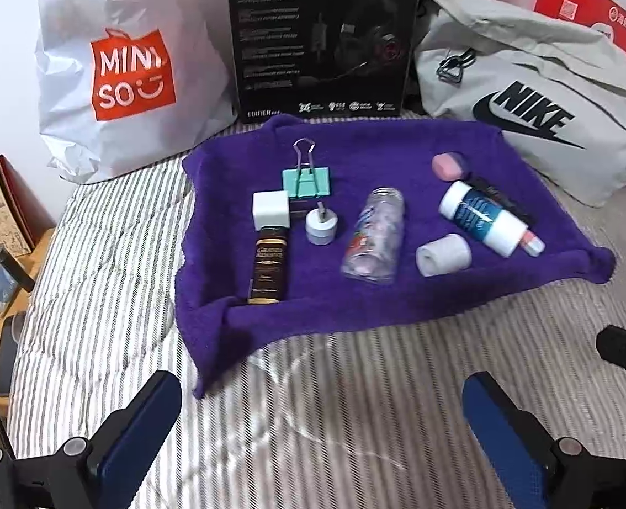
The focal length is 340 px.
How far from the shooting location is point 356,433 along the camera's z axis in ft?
0.623

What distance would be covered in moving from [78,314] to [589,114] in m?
0.563

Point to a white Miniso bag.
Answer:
[123, 60]

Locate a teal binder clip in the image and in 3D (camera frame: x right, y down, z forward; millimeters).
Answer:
[307,179], at (-6, -69, 307)

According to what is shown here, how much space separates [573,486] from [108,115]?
15.71 inches

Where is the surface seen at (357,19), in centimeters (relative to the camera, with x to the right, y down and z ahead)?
(4.8, -26.7, 31.4)

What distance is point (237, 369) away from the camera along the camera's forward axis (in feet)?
0.716

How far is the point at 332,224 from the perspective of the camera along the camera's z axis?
263 mm

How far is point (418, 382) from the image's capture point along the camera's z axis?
20.9cm

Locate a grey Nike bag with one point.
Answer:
[548,115]

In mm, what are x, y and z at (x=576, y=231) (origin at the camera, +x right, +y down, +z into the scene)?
(246, -26, 247)

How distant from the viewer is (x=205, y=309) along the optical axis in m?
0.197

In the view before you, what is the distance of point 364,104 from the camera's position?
0.406 meters

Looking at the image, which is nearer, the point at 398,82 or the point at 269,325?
the point at 269,325

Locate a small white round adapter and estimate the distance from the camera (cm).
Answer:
(321, 226), 26.1 cm

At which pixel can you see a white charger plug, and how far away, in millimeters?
(271, 209), 270 millimeters

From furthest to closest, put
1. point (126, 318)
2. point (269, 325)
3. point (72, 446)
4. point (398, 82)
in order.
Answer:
point (398, 82) → point (126, 318) → point (269, 325) → point (72, 446)

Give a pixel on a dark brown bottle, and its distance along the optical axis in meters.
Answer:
(268, 265), 0.253 meters

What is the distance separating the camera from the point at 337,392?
0.207m

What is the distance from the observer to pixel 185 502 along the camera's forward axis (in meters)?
0.159

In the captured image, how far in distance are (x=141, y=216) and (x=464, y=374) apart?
324mm

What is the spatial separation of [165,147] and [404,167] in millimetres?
264

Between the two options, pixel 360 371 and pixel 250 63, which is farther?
pixel 250 63
